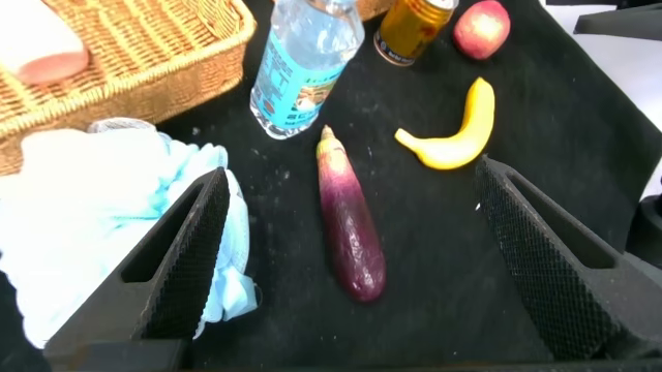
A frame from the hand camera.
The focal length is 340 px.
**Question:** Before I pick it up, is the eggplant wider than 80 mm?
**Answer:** no

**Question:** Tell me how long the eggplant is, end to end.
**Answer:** around 165 mm

